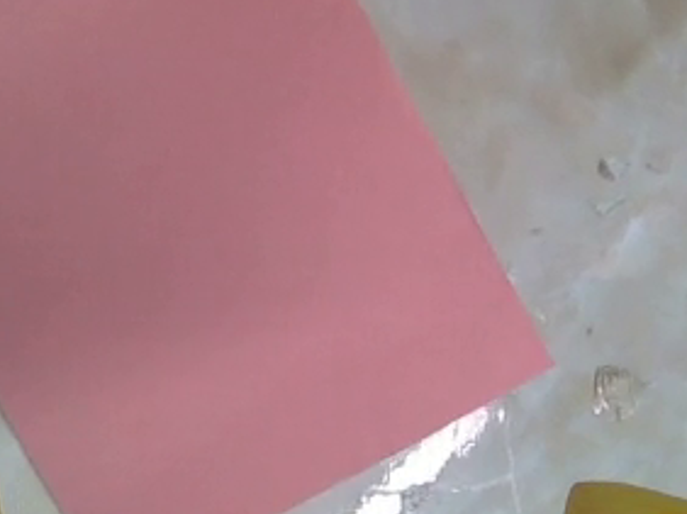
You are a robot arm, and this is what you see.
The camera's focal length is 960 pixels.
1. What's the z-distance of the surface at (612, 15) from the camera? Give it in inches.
Approximately 10.4 in
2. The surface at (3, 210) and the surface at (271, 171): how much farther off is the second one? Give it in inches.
Approximately 1.1 in
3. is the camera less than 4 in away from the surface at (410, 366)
No
